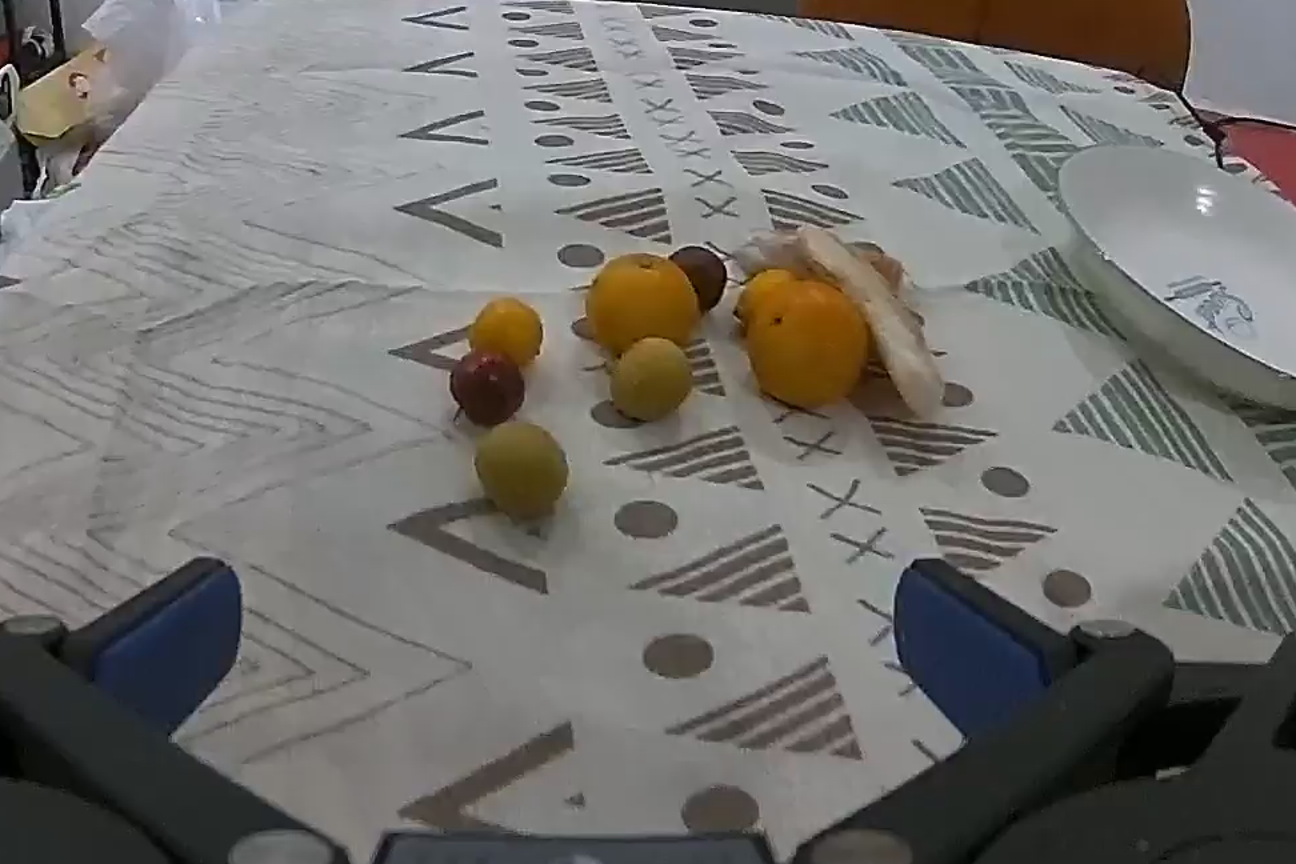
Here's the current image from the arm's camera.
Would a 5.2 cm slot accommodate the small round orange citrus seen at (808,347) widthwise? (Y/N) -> Y.
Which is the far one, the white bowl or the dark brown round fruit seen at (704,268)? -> The white bowl.
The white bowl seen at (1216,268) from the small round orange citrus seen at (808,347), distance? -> 28.4 cm.
